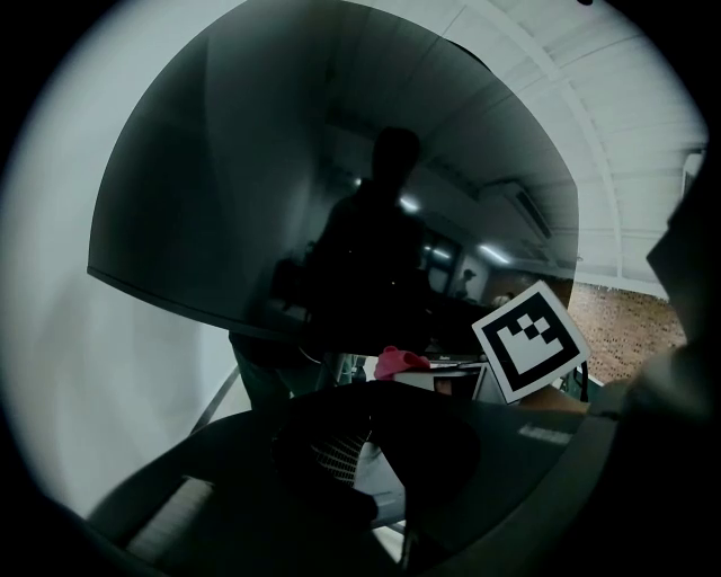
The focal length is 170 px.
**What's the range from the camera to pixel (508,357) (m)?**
Estimated at 0.087 m.

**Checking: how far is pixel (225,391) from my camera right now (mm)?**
Roughly 908 mm.

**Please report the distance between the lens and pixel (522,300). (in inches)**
Roughly 3.8 in from the viewpoint.

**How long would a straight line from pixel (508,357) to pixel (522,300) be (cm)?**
About 4.3 cm apart.

